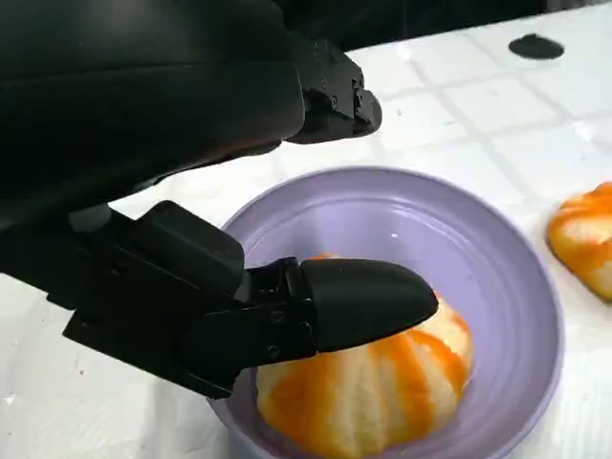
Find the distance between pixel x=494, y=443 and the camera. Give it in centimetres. around 15.3 centimetres
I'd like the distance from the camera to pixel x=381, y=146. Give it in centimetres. around 33.4 centimetres
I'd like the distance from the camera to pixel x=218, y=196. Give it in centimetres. around 31.1 centimetres
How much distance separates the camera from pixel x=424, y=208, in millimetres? around 262 millimetres
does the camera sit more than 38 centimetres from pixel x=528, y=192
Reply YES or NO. NO
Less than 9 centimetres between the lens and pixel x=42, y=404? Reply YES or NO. NO
